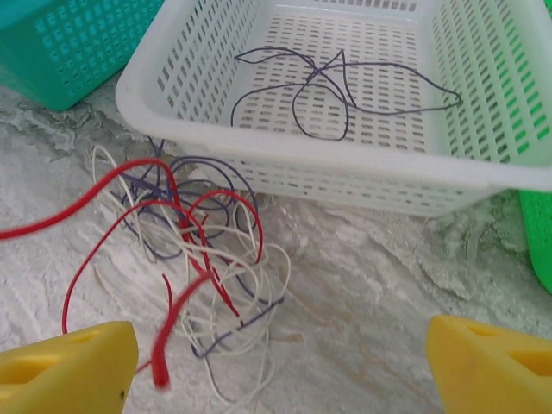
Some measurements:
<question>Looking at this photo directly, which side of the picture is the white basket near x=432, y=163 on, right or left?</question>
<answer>right</answer>
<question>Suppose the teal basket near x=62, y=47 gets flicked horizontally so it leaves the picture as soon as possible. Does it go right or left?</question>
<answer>left</answer>
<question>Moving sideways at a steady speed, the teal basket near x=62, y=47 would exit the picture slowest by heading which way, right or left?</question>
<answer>right</answer>
